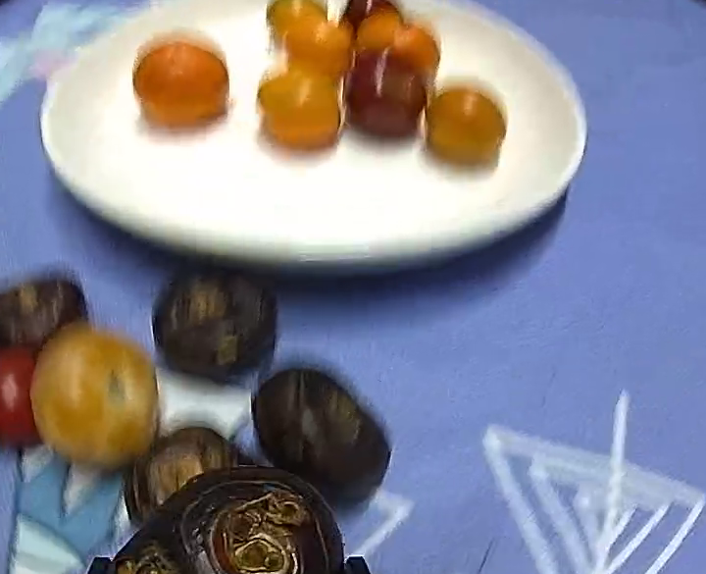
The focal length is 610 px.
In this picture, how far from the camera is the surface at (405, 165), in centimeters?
27.0
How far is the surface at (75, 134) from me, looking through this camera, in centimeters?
25.4
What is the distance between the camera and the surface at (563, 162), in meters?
0.243
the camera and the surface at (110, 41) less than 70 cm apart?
yes
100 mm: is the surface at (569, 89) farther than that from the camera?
yes
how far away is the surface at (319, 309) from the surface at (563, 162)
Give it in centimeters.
12.2
